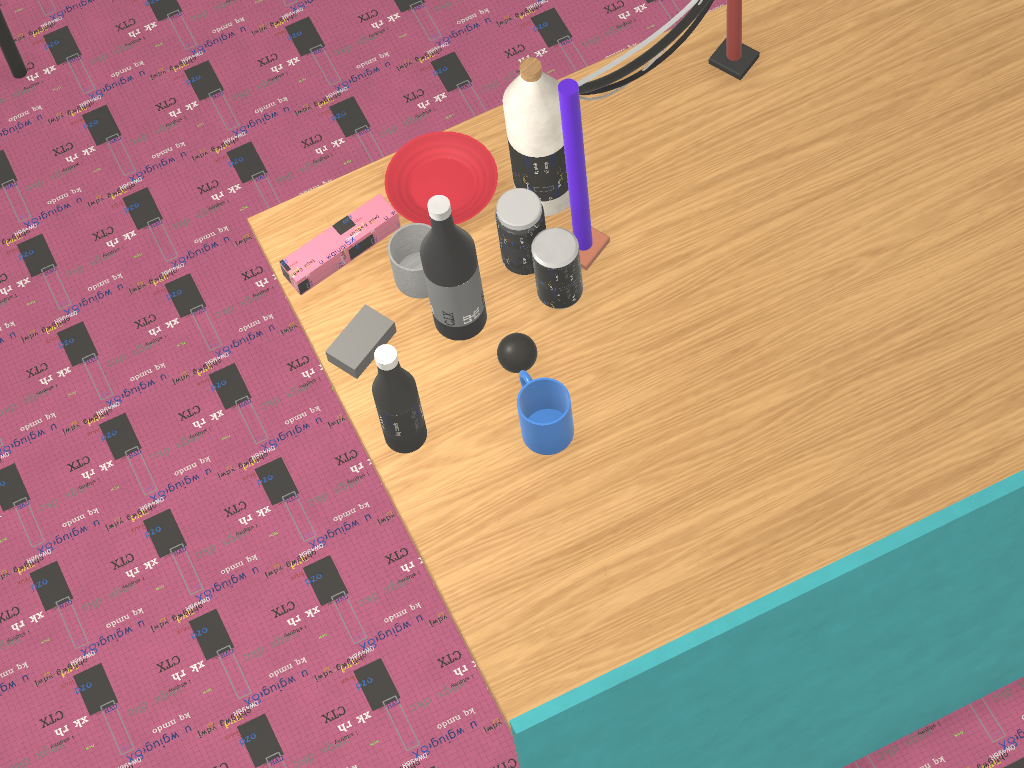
[request] i need the depth for the plate seen at [441, 173]
Reply in plain English.
[reply] It's roughly 11.8 ft from the lens.
[request] Give the depth of point [561, 154] relative to the camera. Reply in plain English.
[reply] It's 11.2 ft away.
[request] Is the can seen at [557, 267] set back farther from the camera than point [473, 81]? Return a boolean.
[reply] False
[request] Guess how far the block seen at [360, 341] is from the lens. Reply in plain English.
[reply] Maybe 11.3 ft.
[request] What depth would a depth sensor at the camera report for the bottle seen at [536, 136]? Reply in plain English.
[reply] I'd estimate 11.0 ft.
[request] How far is point [888, 70] from where the picture was taken? Reply in plain English.
[reply] Its depth is about 11.9 ft.
